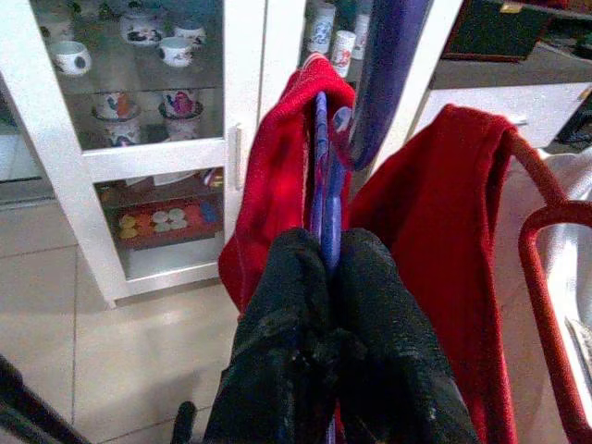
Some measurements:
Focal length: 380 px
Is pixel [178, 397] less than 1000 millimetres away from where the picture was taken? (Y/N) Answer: Y
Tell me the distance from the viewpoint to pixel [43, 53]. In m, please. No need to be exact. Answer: The camera is 0.47 metres from pixel [43, 53].
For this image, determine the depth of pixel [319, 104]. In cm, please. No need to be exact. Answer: It's 14 centimetres away.
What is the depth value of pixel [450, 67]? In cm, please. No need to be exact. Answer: It's 79 centimetres away.
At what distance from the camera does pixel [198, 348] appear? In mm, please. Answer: Approximately 866 millimetres.
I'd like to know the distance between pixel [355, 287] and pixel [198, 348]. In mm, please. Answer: Around 880 millimetres, point to point.
